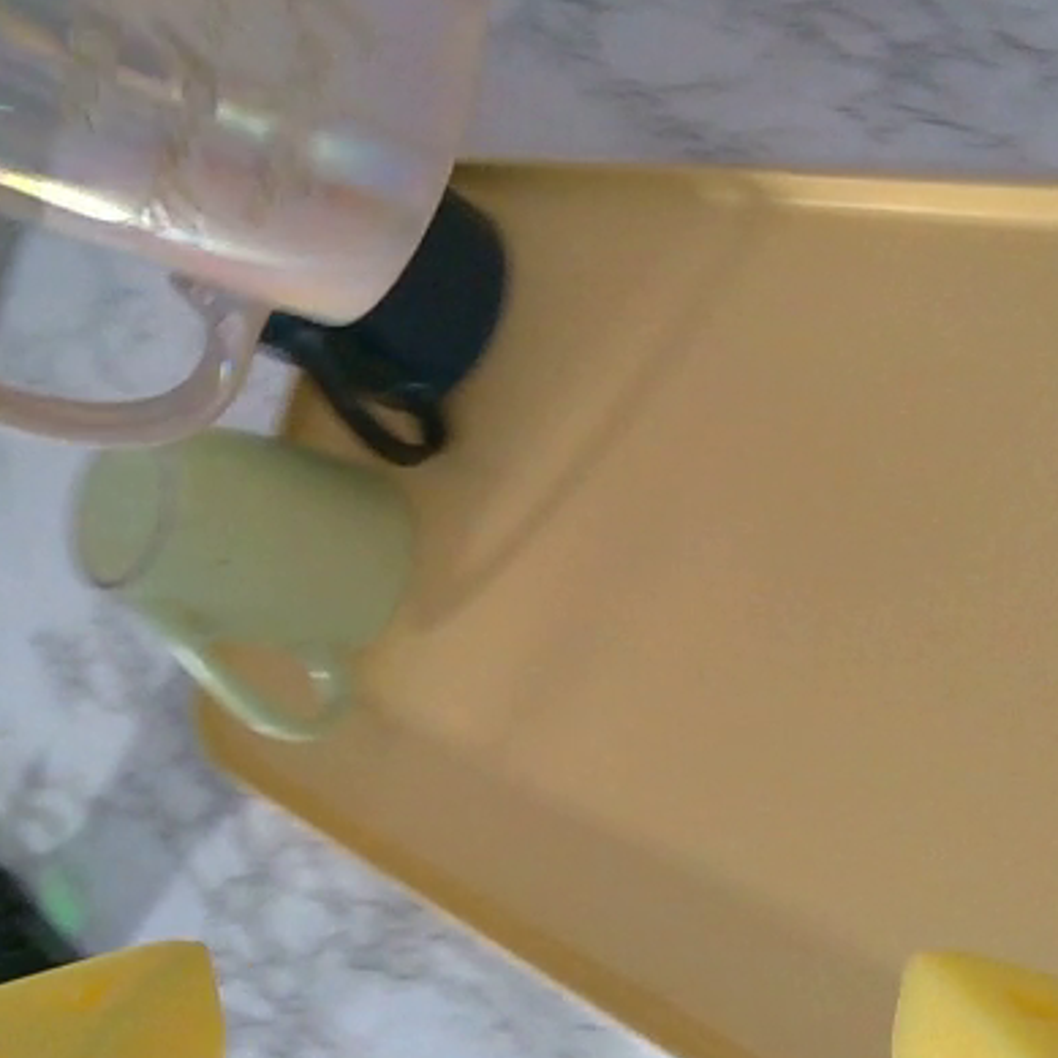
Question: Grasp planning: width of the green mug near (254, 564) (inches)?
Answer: roughly 3.3 in

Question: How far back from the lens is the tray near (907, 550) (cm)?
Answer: roughly 30.9 cm

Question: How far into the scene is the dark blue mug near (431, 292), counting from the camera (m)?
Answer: roughly 0.383 m

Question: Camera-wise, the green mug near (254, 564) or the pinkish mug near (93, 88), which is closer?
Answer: the pinkish mug

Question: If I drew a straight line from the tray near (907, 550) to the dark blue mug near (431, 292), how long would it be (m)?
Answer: roughly 0.189 m

